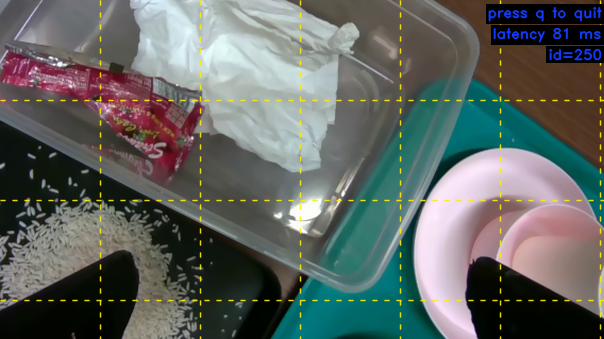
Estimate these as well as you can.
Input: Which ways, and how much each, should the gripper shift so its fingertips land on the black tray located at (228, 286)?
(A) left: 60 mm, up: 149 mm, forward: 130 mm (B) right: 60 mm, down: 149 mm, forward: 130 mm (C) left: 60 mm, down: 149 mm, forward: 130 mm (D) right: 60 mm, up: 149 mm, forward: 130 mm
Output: C
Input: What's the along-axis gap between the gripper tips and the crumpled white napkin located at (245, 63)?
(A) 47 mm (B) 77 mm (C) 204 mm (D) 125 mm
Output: C
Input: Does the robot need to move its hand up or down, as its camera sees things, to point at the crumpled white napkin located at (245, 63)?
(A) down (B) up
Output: B
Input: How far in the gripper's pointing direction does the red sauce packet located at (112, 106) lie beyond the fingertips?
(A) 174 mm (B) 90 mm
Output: A
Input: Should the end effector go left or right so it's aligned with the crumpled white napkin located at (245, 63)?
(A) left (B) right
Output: A
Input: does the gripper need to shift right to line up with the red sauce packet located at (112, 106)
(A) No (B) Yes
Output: A
